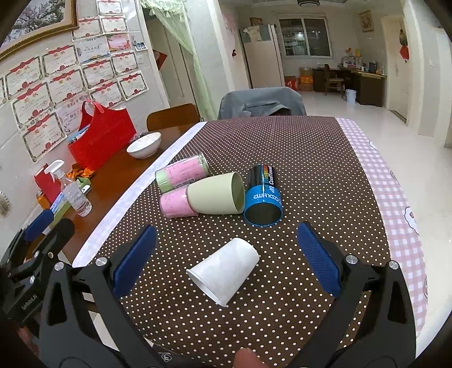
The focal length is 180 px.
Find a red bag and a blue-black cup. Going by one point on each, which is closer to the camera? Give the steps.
Red bag: at (102, 132), depth ≈ 73.8 cm
Blue-black cup: at (262, 198), depth ≈ 26.9 cm
Depths: 26.9 < 73.8
Answer: blue-black cup
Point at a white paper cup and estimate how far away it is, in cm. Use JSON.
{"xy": [224, 270], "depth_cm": 19.0}
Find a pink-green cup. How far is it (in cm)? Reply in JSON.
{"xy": [182, 174], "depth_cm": 40.6}
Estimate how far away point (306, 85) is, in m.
3.79
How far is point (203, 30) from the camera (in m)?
1.72
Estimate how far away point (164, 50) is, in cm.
183.0
